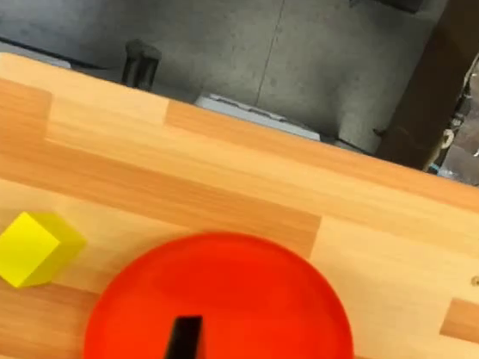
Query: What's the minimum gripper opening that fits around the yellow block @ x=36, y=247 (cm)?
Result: about 5.1 cm
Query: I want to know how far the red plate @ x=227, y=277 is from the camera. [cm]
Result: about 43.4 cm
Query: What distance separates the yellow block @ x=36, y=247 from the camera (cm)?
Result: about 37.7 cm
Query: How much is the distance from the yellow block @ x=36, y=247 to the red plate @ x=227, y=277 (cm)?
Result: about 12.5 cm
